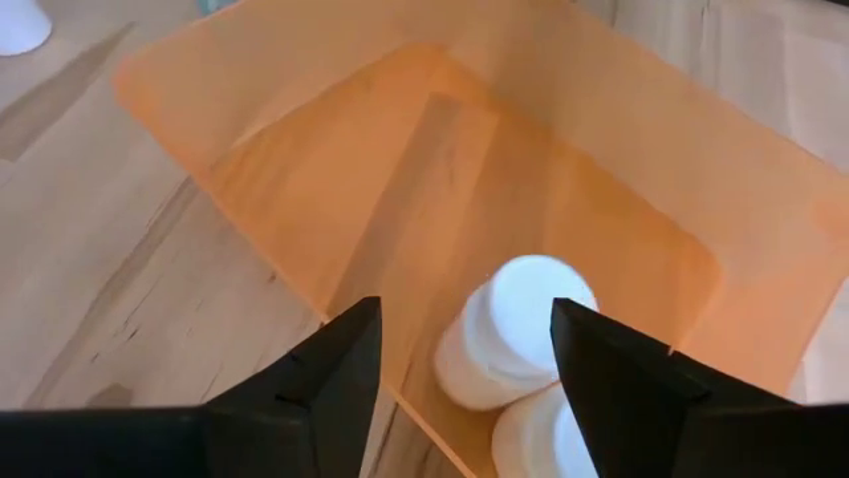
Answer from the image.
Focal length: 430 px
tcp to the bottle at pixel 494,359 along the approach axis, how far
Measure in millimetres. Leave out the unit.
11
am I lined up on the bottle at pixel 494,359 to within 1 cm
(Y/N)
N
